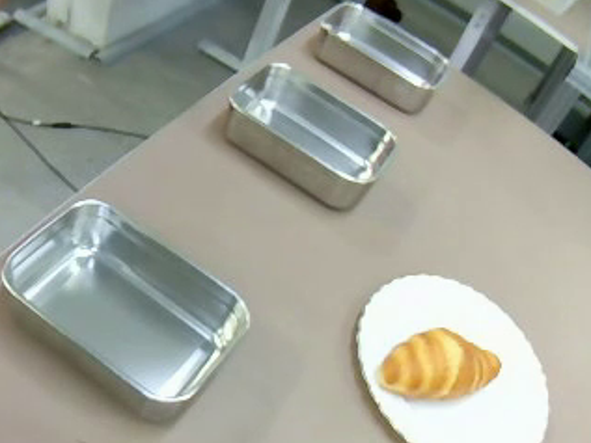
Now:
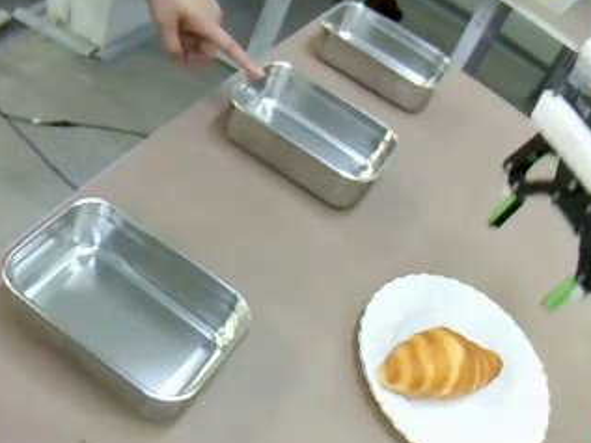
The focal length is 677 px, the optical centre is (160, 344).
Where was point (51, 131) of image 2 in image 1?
[51, 132]
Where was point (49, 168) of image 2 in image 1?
[49, 169]
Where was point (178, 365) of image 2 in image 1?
[177, 366]
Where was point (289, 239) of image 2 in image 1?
[288, 240]
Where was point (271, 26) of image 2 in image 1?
[270, 27]
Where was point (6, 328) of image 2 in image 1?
[6, 329]
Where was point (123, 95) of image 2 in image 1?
[123, 97]
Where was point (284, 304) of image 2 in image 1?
[283, 305]
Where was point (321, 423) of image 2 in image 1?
[320, 424]
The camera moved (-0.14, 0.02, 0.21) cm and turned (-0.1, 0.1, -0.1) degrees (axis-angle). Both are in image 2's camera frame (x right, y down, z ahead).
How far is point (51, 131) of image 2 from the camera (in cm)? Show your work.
In image 1: (51, 132)
Lens distortion: too large to triangulate
Depth ≈ 195.1 cm
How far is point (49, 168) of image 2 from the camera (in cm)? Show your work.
In image 1: (49, 169)
Lens distortion: too large to triangulate
Depth ≈ 187.2 cm
